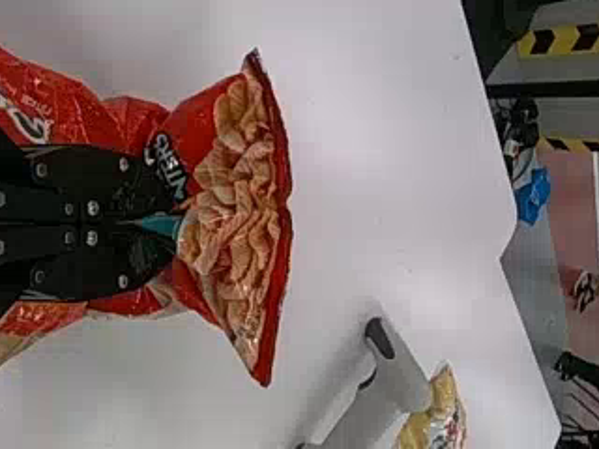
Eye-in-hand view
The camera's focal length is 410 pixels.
### distance from camera to pixel (526, 264)? (Unit: meters) Round it.
2.8 meters

### In terms of depth, which comes first from the camera: pixel (425, 365) or pixel (573, 131)?
Pixel (425, 365)

### State how much farther from the camera pixel (564, 206) is than pixel (322, 274). (Unit: meters) Round it.
2.7 meters

